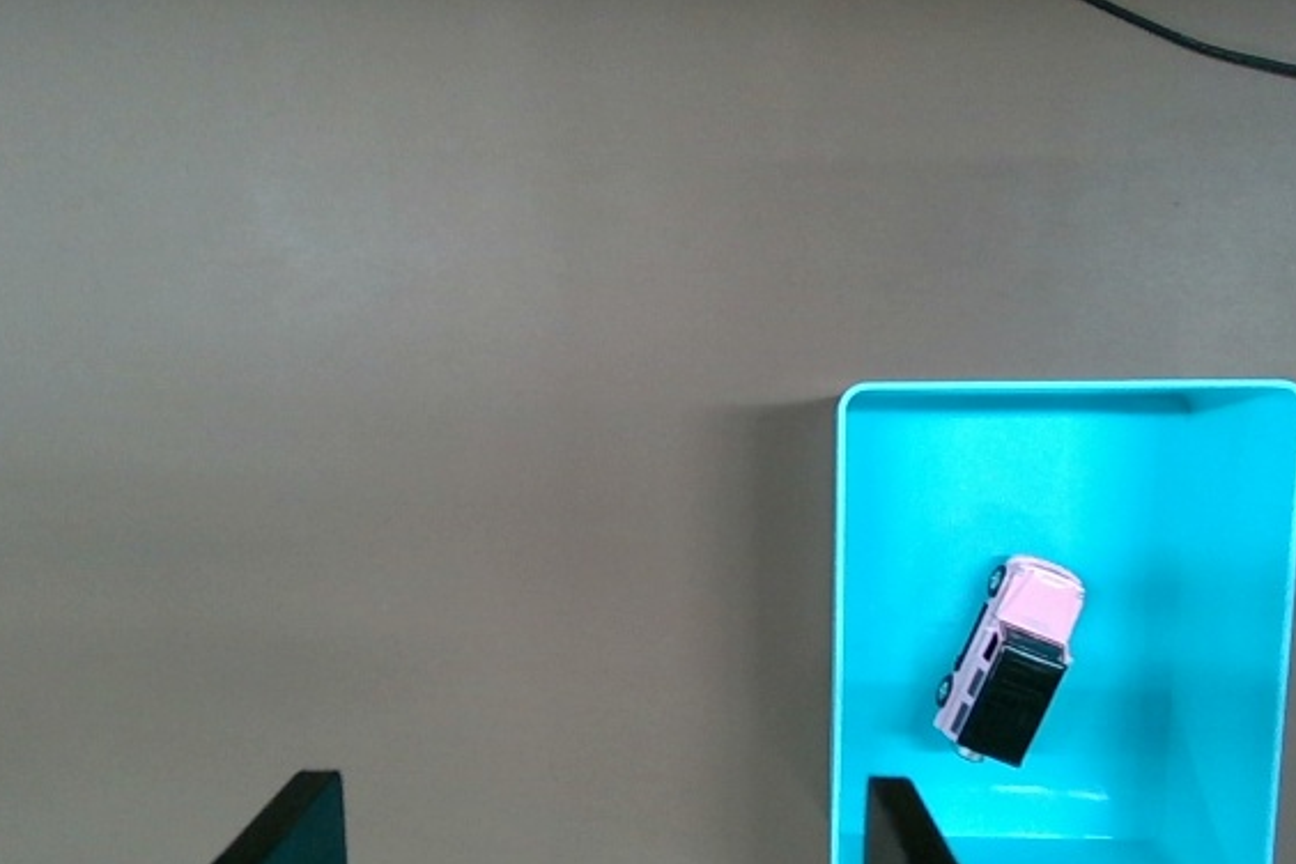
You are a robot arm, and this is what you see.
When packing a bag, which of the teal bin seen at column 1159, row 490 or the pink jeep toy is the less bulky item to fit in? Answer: the pink jeep toy
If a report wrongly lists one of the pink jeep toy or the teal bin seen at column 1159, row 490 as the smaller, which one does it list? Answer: the teal bin
